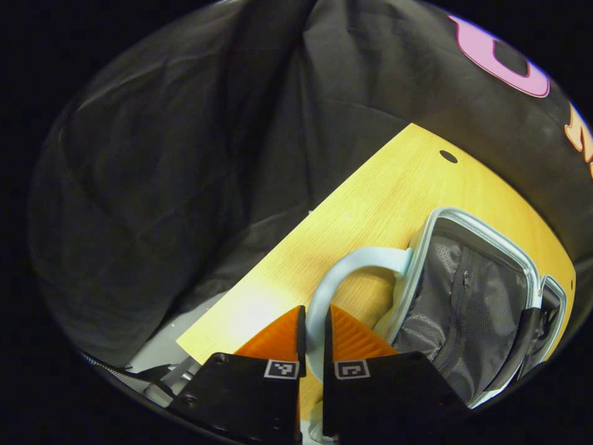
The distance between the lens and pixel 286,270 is 7.5 inches.
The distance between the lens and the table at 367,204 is 9.9 inches.
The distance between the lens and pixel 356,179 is 11.0 inches.
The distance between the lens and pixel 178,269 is 20.9 inches.
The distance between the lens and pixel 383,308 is 6.3 inches.
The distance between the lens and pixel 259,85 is 14.4 inches.
